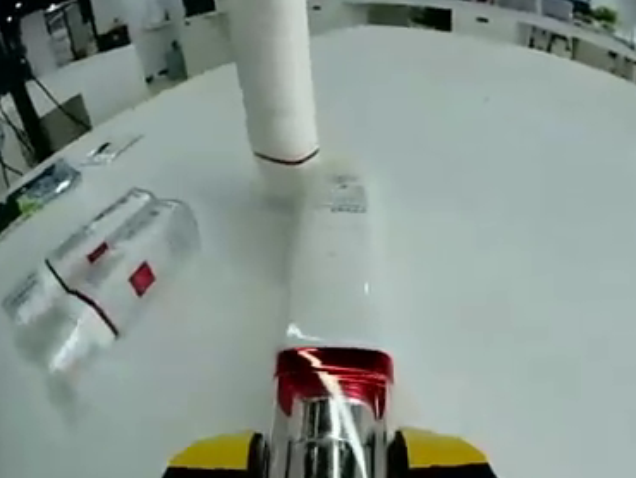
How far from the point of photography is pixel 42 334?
168 millimetres

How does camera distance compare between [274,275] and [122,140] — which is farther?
[122,140]

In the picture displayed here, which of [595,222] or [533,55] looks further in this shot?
[533,55]

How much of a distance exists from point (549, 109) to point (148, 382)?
18.83 inches

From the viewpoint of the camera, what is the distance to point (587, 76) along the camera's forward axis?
540 mm

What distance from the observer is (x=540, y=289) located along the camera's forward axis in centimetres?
16.2

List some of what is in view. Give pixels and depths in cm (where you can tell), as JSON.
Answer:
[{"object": "white table", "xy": [600, 263], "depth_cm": 16.9}, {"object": "clear bottle", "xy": [329, 274]}, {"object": "white tube", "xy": [270, 33], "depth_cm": 16.4}]

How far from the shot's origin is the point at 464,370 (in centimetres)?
13.5

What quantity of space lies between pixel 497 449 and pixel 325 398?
0.239 feet

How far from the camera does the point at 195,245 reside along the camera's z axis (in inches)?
8.39

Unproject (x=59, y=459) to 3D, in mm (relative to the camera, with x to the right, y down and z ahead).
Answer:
(-120, 96, 110)

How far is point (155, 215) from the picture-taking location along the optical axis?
0.638 ft

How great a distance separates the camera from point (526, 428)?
0.110m

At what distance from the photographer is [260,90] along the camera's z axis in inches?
7.45

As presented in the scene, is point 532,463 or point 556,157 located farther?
point 556,157

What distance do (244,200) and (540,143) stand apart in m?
0.268

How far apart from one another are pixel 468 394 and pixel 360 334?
0.186ft

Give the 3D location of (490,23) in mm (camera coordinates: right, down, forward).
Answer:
(993, -1304, 1696)
